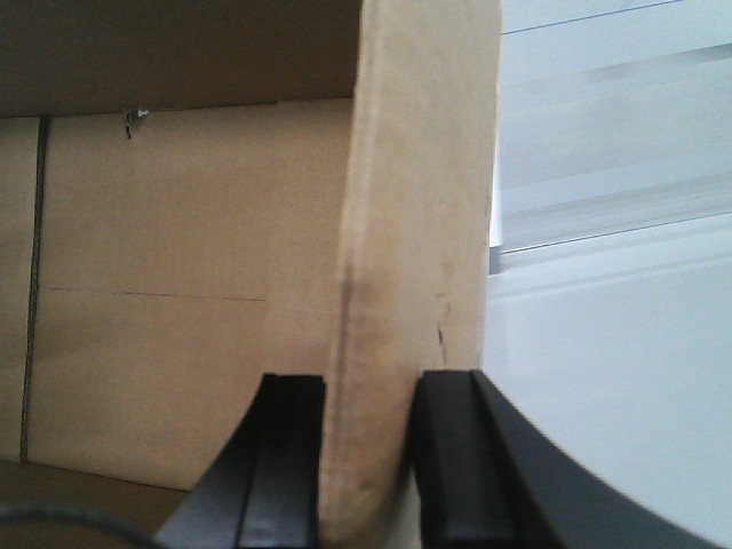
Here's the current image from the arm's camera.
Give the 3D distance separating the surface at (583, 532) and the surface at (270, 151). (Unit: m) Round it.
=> 0.34 metres
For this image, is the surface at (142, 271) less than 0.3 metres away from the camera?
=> no
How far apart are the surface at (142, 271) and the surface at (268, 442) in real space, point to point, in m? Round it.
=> 0.34 metres
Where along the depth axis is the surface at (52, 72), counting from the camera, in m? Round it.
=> 0.34 metres
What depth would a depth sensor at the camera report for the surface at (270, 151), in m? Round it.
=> 0.38 metres
